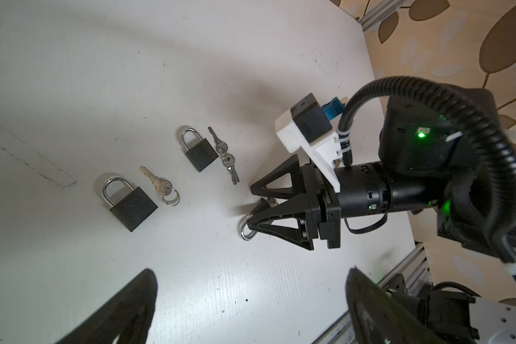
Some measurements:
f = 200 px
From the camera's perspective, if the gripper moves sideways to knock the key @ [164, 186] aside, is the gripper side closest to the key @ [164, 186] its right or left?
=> Left
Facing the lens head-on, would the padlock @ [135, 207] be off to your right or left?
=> Right
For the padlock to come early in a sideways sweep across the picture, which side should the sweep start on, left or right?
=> Left
